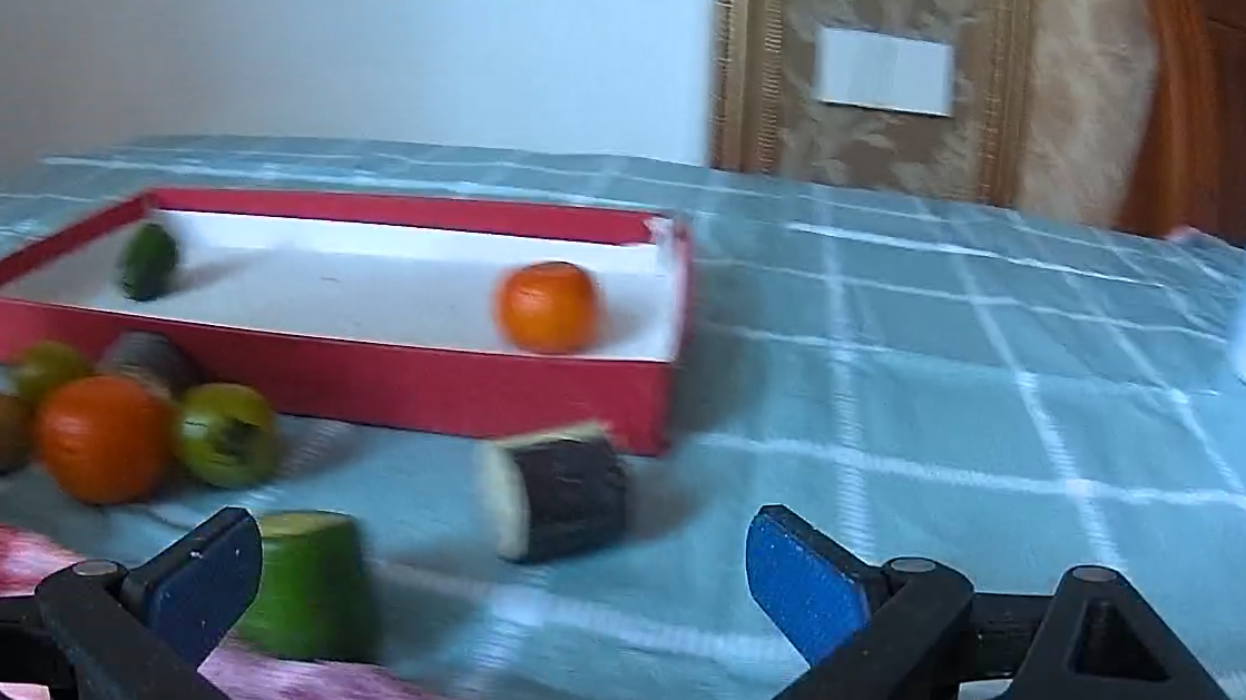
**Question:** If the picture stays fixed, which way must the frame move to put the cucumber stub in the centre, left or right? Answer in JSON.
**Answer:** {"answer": "left"}

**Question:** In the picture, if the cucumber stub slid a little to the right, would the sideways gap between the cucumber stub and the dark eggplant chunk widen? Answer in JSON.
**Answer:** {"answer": "no"}

